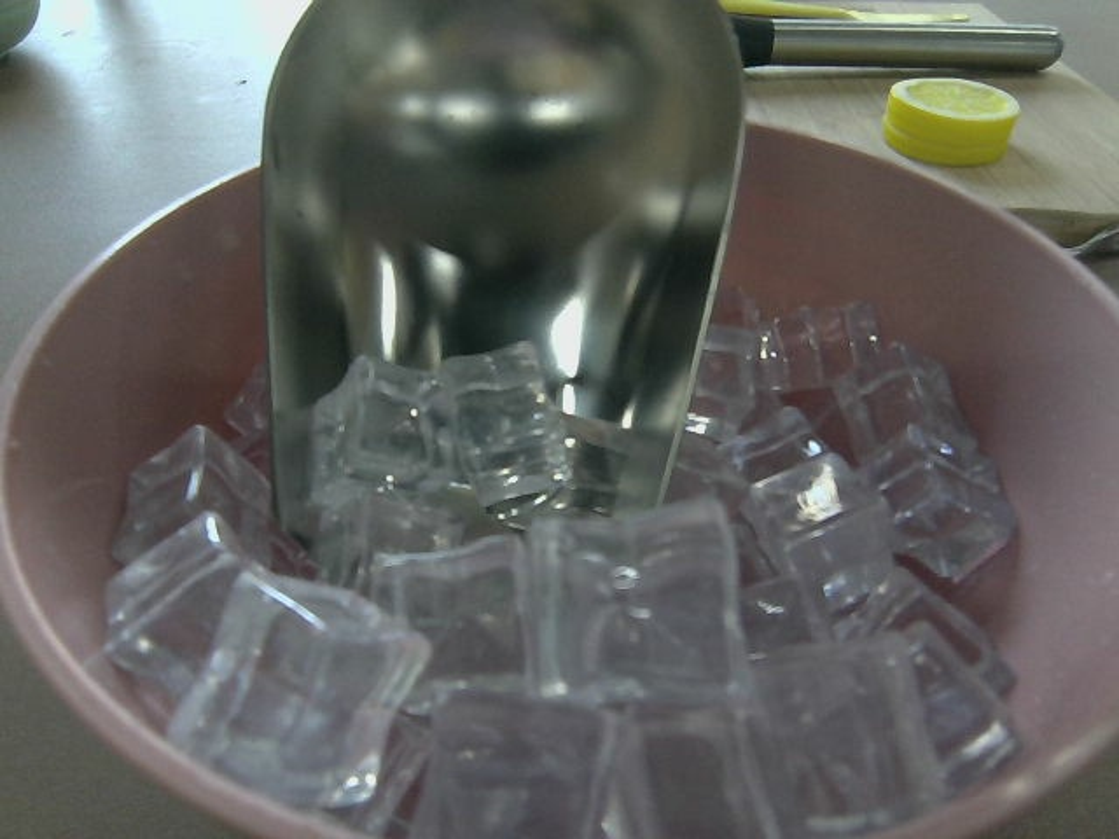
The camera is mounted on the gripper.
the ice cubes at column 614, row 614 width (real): 3.3 centimetres.
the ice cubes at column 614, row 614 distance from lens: 12.5 centimetres.
